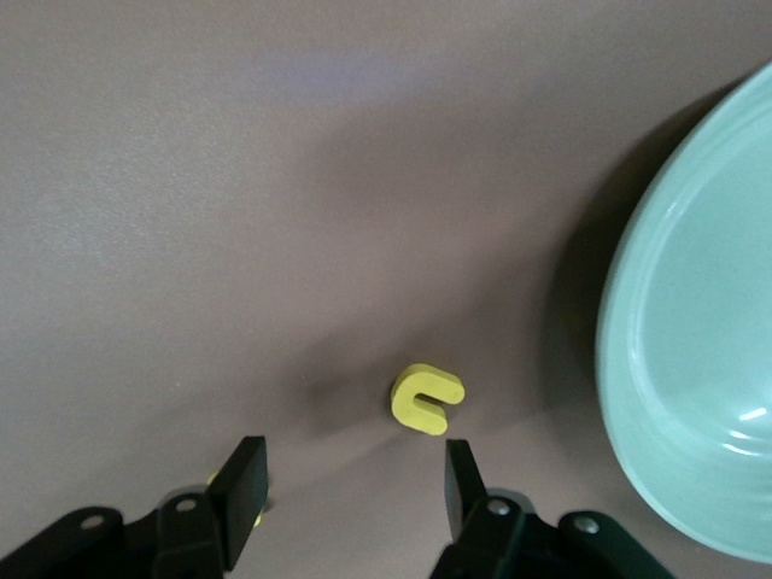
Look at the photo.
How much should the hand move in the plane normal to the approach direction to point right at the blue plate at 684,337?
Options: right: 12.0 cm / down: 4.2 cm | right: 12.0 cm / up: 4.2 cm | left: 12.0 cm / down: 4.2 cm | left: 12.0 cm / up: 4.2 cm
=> right: 12.0 cm / up: 4.2 cm
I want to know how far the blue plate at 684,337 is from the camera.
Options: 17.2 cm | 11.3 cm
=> 17.2 cm
